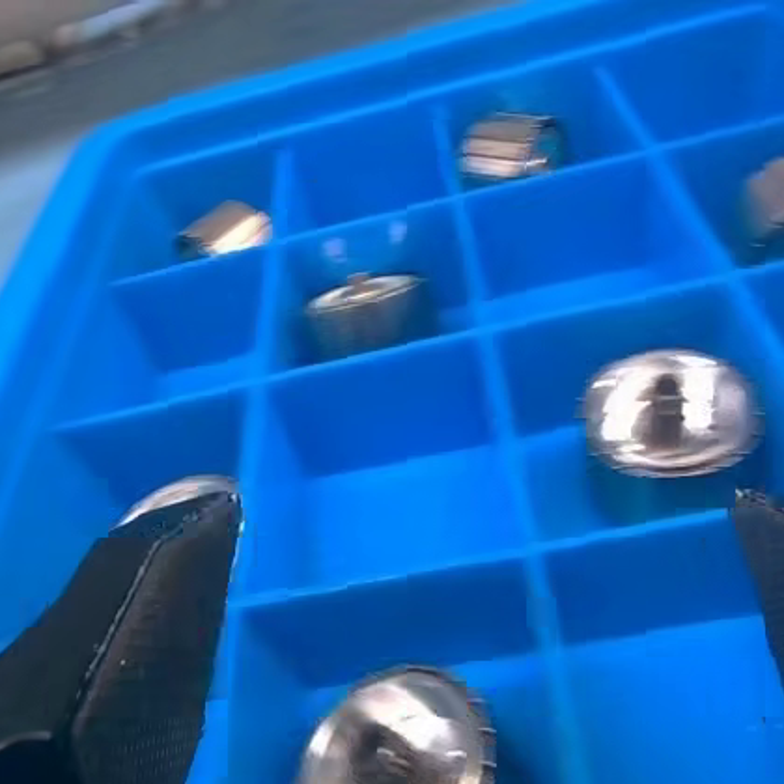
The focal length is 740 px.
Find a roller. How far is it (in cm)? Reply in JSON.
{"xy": [394, 771], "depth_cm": 11.2}
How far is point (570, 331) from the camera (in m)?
0.157
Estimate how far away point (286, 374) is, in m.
0.161
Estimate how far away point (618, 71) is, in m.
0.213
